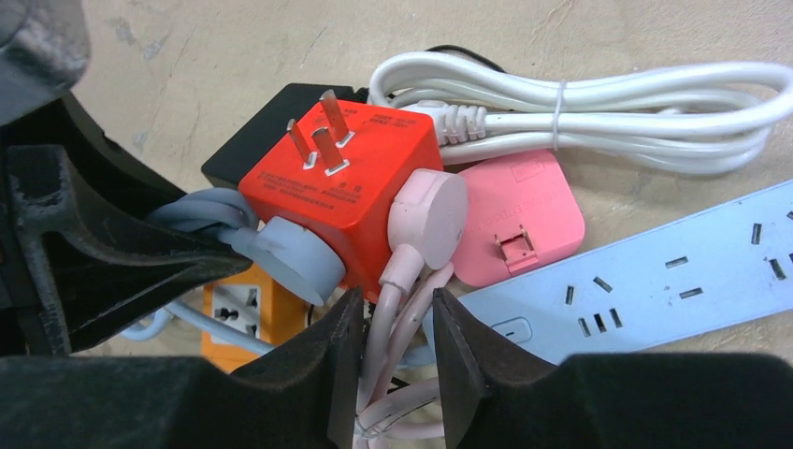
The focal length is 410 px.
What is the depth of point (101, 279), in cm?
14.3
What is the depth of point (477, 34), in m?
0.217
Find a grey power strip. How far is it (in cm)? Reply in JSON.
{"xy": [692, 278], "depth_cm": 15.5}
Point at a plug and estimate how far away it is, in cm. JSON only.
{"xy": [524, 224], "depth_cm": 18.9}
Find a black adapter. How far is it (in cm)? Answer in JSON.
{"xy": [240, 153], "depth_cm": 18.6}
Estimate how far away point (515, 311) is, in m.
0.176
